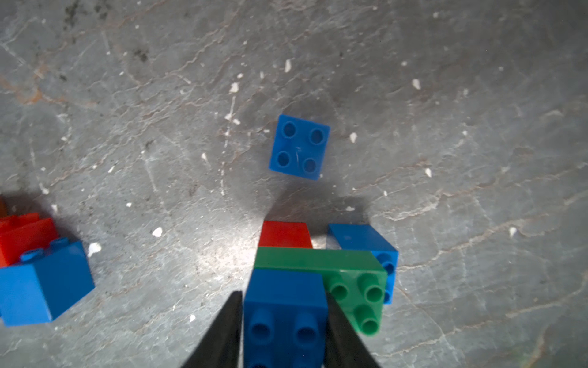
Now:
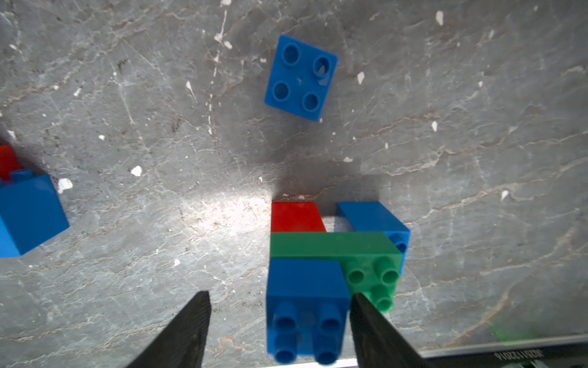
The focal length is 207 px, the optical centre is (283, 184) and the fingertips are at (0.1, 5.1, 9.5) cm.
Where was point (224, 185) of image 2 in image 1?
[236, 240]
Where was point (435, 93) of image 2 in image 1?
[424, 144]
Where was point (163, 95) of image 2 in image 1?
[182, 166]
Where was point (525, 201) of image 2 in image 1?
[536, 237]
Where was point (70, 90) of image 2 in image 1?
[105, 168]
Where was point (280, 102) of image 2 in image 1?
[283, 168]
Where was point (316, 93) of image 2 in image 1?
[314, 159]
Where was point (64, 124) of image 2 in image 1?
[98, 196]
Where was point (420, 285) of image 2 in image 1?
[443, 332]
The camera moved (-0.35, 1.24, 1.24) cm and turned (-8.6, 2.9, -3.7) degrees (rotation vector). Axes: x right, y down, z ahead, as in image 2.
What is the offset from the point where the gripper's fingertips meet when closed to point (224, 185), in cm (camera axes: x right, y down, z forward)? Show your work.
In image 1: (236, 240)
Lens distortion: small, but non-square pixels can throw off triangulation
Depth by eye ≈ 14.5 cm
Right of the camera = (x − centre x) × depth / focal length = (224 − 283) × 14.5 / 207 = -4.1 cm
Down from the camera = (y − centre y) × depth / focal length = (185 − 184) × 14.5 / 207 = 0.1 cm
From the fingertips = (right, down, depth) − fingertips = (-4.1, 0.1, 14.5) − (0.1, 5.1, 9.5) = (-4.2, -5.0, 5.0) cm
Between the fingers? no
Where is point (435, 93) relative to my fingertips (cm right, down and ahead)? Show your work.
In image 1: (424, 144)
Lens distortion: small, but non-square pixels can throw off triangulation
Depth by eye ≈ 12.9 cm
Right of the camera ≈ 9.6 cm
Down from the camera ≈ -5.3 cm
From the fingertips = (right, down, depth) − fingertips = (9.6, -5.3, 12.9) − (0.1, 5.1, 9.5) = (9.5, -10.4, 3.4) cm
Between the fingers? no
